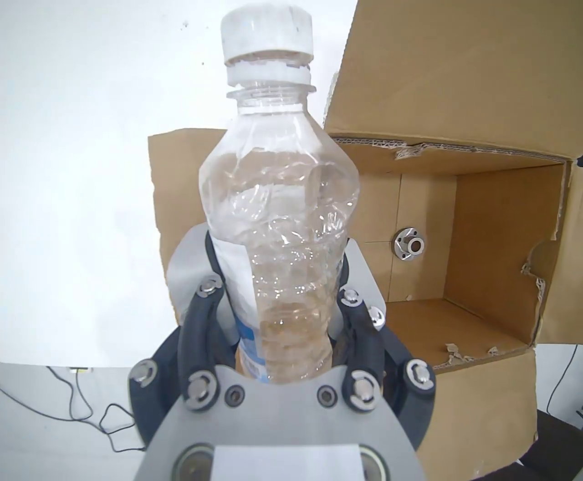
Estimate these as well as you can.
Input: Give the 3D distance separating the spot at pixel [83, 222] and the spot at pixel [48, 253]. Use meters. Just the number.
Output: 0.074
Input: Give the 3D distance separating the spot at pixel [95, 411] and the spot at pixel [138, 285]. Use meters. Just the number.
Output: 1.200
Input: Give the 3D distance separating the spot at pixel [293, 302] and the spot at pixel [415, 63]. Use meters. Just the number.
Output: 0.154
Input: Is the spot at pixel [293, 302] set back farther from the camera than the spot at pixel [252, 405]? (yes/no)
Output: yes
Input: The spot at pixel [138, 285] or the spot at pixel [95, 411]: which one is nearer the camera?
Output: spot at pixel [138, 285]
Input: Tell me the distance from the camera to the spot at pixel [48, 253]. Use meters. Just the number.
Output: 0.292
Input: Checking: how far is the spot at pixel [415, 63] from my camera right now? Use meters. Just the number.
Output: 0.120
